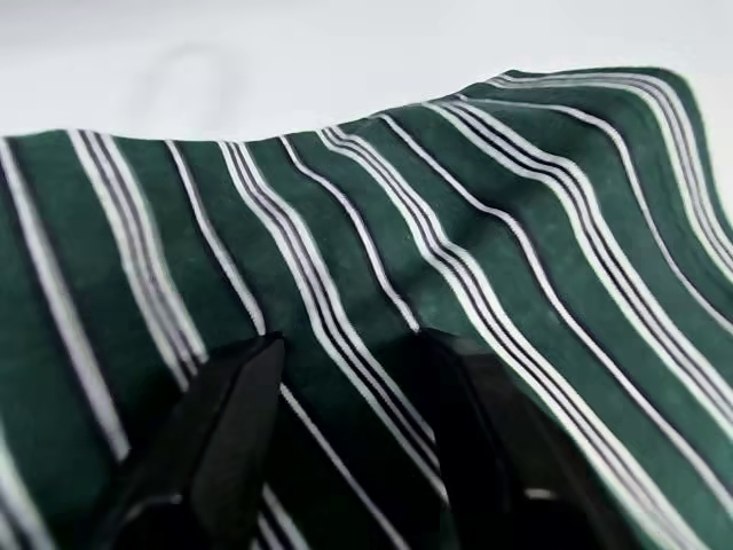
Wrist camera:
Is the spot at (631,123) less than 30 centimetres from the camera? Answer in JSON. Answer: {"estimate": true}
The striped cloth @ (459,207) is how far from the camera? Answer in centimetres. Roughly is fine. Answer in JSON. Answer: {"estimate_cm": 13}
